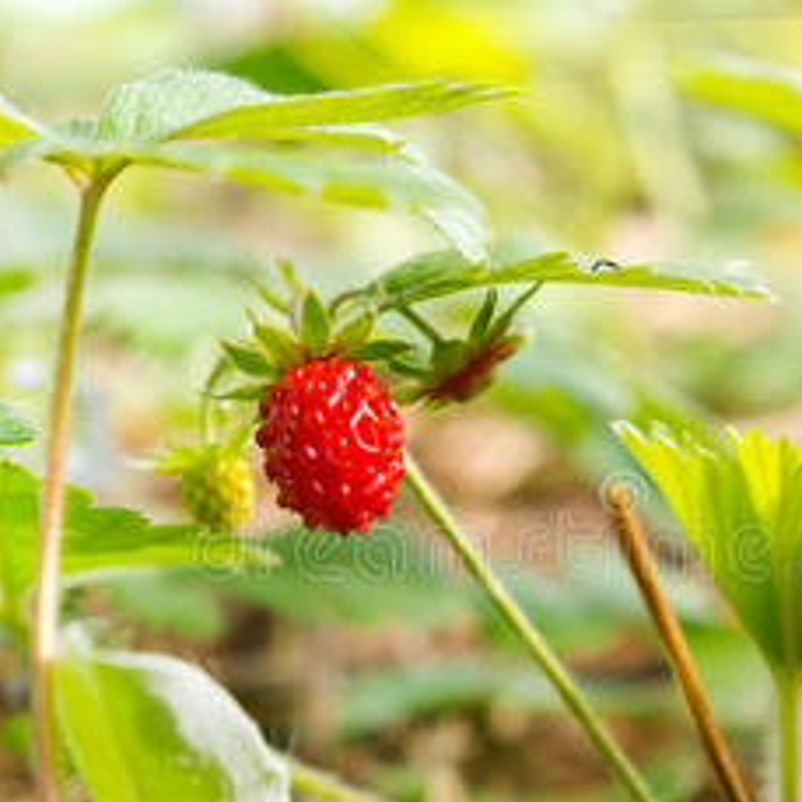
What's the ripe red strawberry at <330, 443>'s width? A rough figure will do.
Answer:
1 centimeter.
